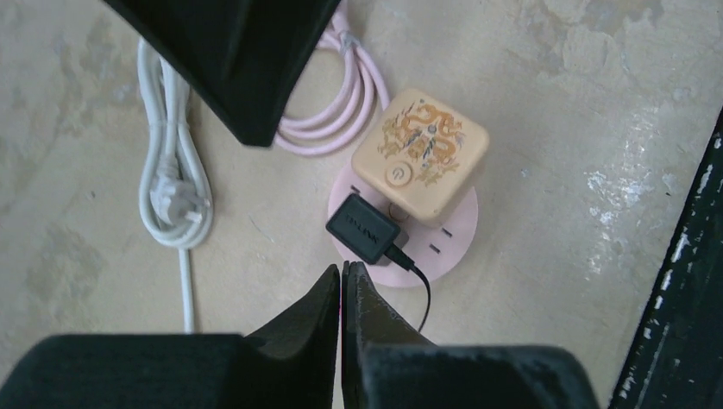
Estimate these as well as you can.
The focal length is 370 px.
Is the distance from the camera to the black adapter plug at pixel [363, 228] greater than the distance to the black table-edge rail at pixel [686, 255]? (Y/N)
N
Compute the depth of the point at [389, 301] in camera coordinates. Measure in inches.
10.6
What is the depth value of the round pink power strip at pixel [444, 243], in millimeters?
236
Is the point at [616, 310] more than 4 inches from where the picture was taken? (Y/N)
Y
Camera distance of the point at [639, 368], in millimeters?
224
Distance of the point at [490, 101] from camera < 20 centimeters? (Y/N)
N
